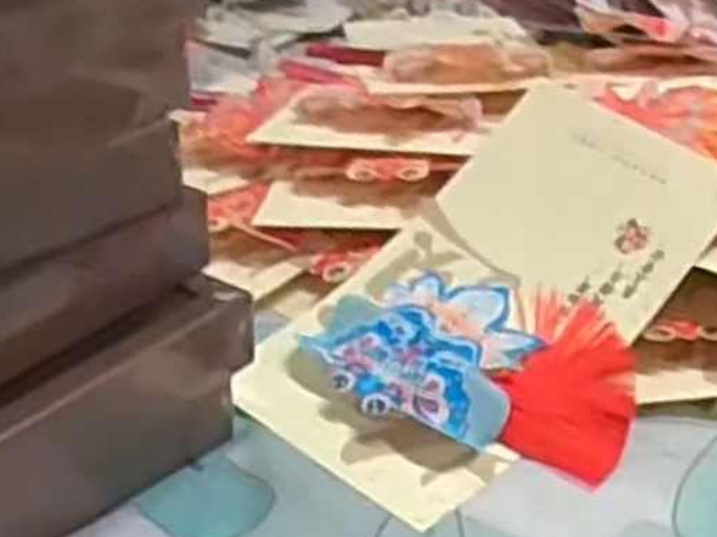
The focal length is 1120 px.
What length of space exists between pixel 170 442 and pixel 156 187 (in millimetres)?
133

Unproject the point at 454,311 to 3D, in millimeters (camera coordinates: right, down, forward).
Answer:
(60, 27, 688)

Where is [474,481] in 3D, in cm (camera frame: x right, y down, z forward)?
(6.4, 11.7, 60.5)

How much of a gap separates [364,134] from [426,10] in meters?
0.411

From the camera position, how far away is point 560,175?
0.745 m

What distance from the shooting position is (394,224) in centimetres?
76.8

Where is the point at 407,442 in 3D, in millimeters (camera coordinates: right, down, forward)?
(27, 98, 626)

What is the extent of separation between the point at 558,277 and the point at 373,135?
215 millimetres

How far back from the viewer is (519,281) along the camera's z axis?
71.3 cm

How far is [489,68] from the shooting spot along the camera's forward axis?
0.950m

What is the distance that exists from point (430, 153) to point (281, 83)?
19.8cm

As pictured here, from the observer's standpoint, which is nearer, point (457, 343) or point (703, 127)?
point (457, 343)

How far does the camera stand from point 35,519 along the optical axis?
540mm

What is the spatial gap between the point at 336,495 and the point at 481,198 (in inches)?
10.04

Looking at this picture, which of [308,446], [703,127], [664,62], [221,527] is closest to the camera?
[221,527]

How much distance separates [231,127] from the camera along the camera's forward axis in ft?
2.937

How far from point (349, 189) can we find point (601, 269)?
0.647 ft

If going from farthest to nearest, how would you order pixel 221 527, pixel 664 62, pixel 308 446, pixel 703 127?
1. pixel 664 62
2. pixel 703 127
3. pixel 308 446
4. pixel 221 527

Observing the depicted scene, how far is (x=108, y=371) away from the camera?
1.778 feet

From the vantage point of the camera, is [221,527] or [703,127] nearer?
[221,527]

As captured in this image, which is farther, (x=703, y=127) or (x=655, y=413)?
(x=703, y=127)

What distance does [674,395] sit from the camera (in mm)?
663

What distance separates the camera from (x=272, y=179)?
835 mm
